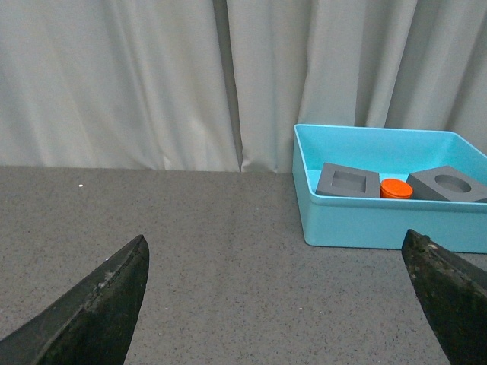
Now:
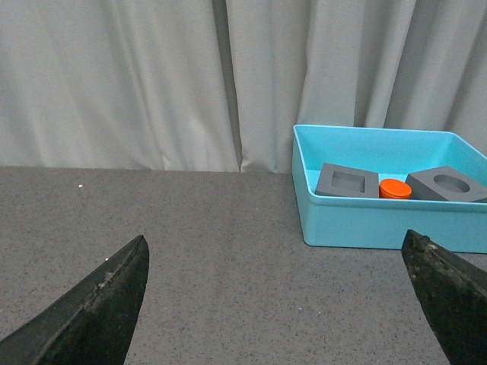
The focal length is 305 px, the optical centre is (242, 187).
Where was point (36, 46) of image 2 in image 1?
[37, 45]
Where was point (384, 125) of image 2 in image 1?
[385, 125]
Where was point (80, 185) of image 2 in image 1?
[80, 185]
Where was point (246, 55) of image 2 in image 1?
[246, 55]
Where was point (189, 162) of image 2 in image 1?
[189, 161]
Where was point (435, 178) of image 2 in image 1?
[436, 178]
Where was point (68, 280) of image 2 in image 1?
[68, 280]
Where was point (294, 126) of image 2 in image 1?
[295, 126]
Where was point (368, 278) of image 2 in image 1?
[369, 278]
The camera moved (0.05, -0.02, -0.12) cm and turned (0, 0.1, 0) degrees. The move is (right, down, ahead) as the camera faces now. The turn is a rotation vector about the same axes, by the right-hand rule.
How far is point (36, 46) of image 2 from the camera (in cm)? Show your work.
In image 1: (37, 45)
Lens distortion: small
With the camera's turn undone = (37, 45) rotated by (0, -0.1, 0) degrees = (36, 45)
Parallax in y = 45 - 46 = -1 px, too small to triangulate
Depth by eye: about 51.0 cm
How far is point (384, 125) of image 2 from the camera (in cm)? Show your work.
In image 1: (385, 125)
Lens distortion: small
With the camera's turn undone = (385, 125) rotated by (0, -0.1, 0) degrees = (384, 125)
Parallax in x = 384 - 384 = 0 px, too small to triangulate
Depth by eye: about 61.8 cm
